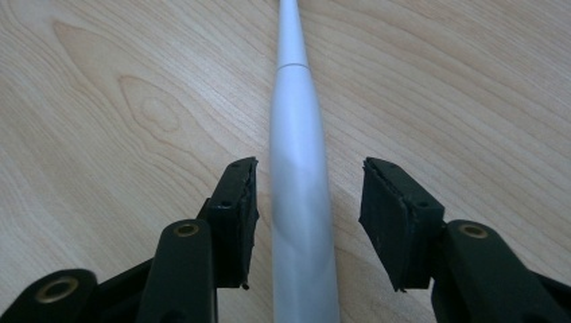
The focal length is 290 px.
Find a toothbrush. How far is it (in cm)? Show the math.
Location: (292, 113)
Opposite edges: (271, 162), (325, 161)
Apparent span = sqrt((325 - 271)^2 + (162 - 161)^2) = 54 px
Physical span ≈ 2.3 cm
Distance from the camera = focal length * physical span / apparent span = 290 * 2.3 / 54 = 12.4 cm
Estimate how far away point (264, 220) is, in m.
0.134
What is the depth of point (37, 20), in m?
0.168
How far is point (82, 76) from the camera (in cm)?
15.8
